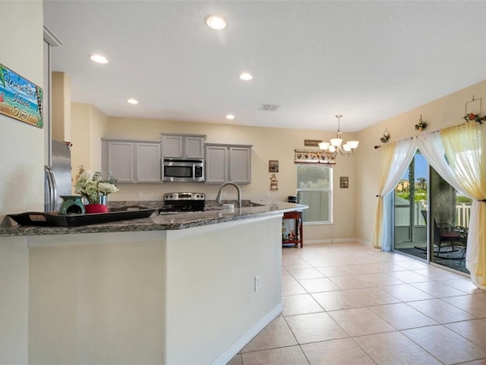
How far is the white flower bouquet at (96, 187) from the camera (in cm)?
156.5
